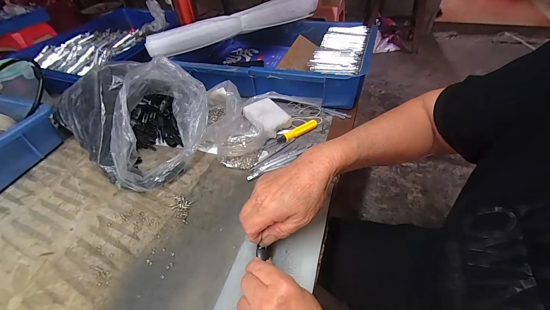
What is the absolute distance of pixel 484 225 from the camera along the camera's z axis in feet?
0.709

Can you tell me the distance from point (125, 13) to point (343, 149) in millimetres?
897

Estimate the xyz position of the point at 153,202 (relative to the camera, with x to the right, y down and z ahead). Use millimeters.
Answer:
(-181, 71, 367)

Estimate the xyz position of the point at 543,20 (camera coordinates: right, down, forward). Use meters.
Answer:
(1.988, -0.995, 1.822)

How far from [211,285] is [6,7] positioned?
77.86 inches

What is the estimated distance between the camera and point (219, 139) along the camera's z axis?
0.430 meters

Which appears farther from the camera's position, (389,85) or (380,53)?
(380,53)

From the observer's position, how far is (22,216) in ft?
1.180

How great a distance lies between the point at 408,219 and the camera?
0.979 meters

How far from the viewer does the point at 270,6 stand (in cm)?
58.4

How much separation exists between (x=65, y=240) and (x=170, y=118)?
245 mm

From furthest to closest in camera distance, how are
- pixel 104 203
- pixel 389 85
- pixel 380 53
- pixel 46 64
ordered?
pixel 380 53 > pixel 389 85 > pixel 46 64 > pixel 104 203

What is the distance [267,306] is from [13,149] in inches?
18.56

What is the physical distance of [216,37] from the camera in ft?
1.835

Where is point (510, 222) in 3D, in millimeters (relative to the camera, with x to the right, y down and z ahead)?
(191, 55, 199)

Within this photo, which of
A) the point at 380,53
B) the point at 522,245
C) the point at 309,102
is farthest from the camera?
the point at 380,53

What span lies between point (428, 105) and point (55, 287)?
49.8 cm

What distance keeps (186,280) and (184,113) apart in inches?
11.06

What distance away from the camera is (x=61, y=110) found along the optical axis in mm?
442

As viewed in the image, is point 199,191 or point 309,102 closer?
point 199,191

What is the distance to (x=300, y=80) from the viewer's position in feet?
1.484

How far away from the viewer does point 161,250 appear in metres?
0.312

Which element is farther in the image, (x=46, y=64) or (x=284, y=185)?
(x=46, y=64)
